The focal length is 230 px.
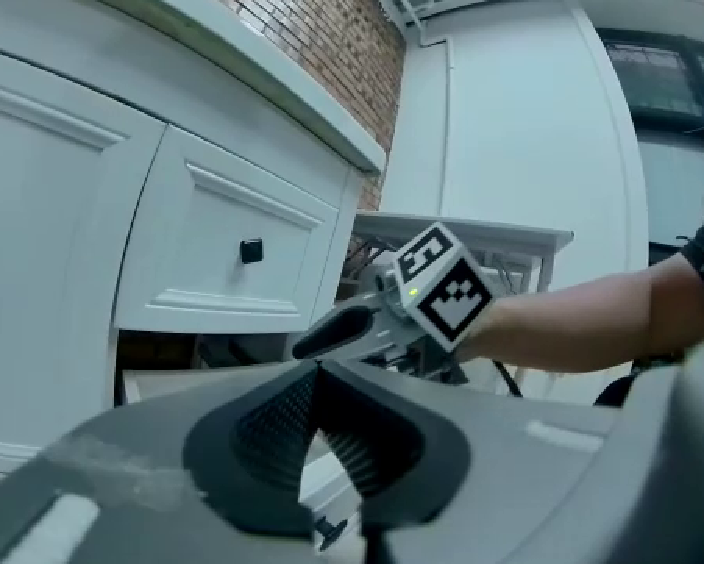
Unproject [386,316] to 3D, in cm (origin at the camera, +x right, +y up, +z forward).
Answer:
(3.2, -3.3, 22.8)

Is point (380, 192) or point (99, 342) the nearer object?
point (99, 342)

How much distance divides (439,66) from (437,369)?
175.8 centimetres

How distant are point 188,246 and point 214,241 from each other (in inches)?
1.28

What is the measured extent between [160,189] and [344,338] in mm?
249

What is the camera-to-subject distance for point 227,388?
76mm

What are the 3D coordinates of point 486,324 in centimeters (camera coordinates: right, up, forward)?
(13.3, -4.4, 22.9)

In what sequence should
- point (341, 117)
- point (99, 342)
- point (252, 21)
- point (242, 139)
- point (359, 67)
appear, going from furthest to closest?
point (359, 67) > point (252, 21) > point (341, 117) > point (242, 139) > point (99, 342)

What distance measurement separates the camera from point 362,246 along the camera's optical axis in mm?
1060

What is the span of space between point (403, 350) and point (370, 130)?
1232mm

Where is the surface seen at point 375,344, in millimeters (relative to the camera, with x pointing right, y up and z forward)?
(21, -54, 207)

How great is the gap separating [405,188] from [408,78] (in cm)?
82.0

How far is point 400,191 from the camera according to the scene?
1.238 meters

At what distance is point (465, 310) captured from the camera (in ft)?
0.609

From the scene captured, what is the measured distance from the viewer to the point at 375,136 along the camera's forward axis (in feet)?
3.737

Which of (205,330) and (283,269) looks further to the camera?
(283,269)

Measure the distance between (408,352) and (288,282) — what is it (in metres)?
0.215

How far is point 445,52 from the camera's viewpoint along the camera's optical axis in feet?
3.588

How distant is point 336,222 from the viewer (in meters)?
0.396

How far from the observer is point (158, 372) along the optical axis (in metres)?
0.252

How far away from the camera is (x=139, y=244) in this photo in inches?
6.89

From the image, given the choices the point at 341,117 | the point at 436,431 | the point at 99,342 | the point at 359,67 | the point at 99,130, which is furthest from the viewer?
the point at 359,67

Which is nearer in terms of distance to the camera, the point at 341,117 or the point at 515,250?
the point at 341,117
